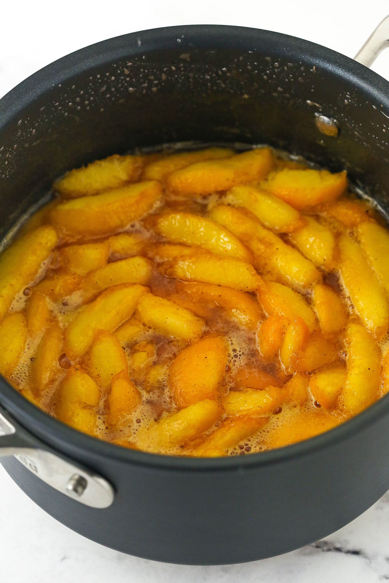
Operator: What would you say the width of the cooked peach slice at (106, 209) is?
[A] 2.2 centimeters
[B] 4.3 centimeters
Robot: [A] 2.2 centimeters
Operator: What depth would a depth sensor at the camera report for the cooked peach slice at (106, 209)?
[A] 115.7 centimeters
[B] 33.6 centimeters
[C] 62.3 centimeters
Robot: [C] 62.3 centimeters
Operator: What's the end-to-end length of the cooked peach slice at (106, 209)?
[A] 4.0 centimeters
[B] 6.0 centimeters
Robot: [B] 6.0 centimeters
